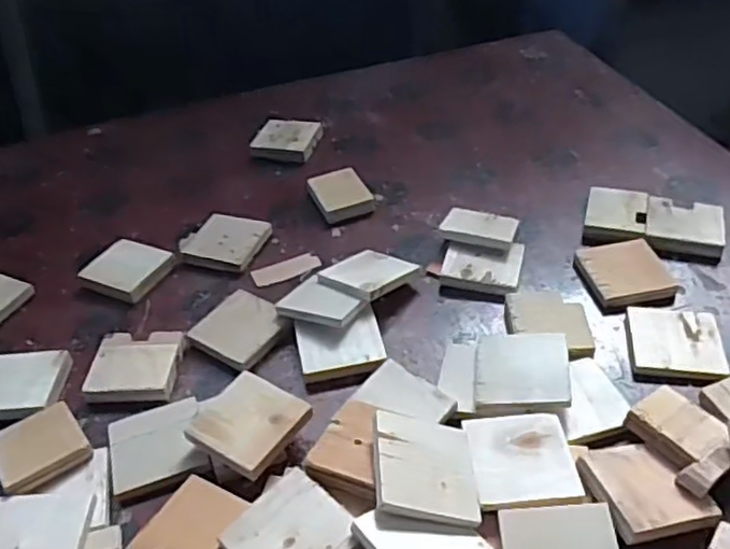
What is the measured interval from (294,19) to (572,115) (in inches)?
66.84

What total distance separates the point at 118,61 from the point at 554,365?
6.672ft

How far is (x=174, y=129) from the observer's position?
1166 mm

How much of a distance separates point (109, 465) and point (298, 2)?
219.7cm

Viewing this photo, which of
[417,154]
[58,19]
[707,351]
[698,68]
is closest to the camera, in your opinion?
[707,351]

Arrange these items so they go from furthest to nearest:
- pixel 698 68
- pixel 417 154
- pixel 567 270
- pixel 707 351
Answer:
pixel 698 68 → pixel 417 154 → pixel 567 270 → pixel 707 351

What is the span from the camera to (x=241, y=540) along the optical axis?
1.862 ft

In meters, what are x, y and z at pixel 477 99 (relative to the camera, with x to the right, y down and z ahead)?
(0.186, -0.288, 1.184)

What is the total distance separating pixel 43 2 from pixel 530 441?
2012 mm

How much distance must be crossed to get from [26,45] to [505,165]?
5.388 ft

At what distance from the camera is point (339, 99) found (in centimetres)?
119.8

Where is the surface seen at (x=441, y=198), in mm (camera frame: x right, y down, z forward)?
(105, -104, 982)

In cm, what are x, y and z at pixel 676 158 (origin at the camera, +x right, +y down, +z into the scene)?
(43.5, -16.1, 100.1)

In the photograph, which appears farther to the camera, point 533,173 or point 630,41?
point 630,41

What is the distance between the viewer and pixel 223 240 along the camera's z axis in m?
0.911

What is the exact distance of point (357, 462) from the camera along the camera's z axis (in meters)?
0.616

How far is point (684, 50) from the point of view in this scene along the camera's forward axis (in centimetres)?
182.4

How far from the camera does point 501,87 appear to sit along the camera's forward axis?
120.2cm

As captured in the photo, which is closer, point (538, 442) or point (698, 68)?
point (538, 442)

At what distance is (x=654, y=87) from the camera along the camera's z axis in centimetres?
190.7

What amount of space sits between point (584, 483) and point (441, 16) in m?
1.787

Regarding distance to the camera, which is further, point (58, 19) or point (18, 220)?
point (58, 19)

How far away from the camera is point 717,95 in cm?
189.1
